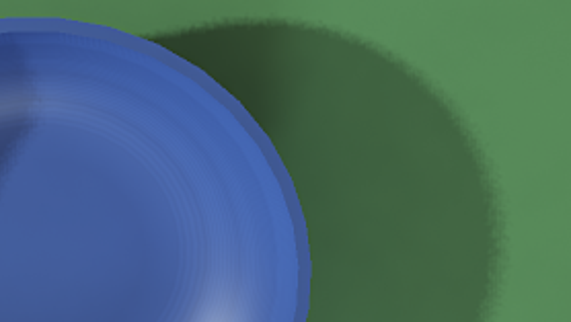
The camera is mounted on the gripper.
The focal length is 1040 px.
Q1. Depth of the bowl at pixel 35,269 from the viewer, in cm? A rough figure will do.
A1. Maybe 26 cm.

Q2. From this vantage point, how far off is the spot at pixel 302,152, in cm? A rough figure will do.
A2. It's roughly 27 cm from the lens.

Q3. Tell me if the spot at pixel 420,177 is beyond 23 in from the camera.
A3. no

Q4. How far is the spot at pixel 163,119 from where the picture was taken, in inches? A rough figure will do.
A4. The camera is 10 in from the spot at pixel 163,119.

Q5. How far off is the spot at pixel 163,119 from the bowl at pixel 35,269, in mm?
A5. Just about 51 mm.

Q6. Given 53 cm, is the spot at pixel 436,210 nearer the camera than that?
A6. yes

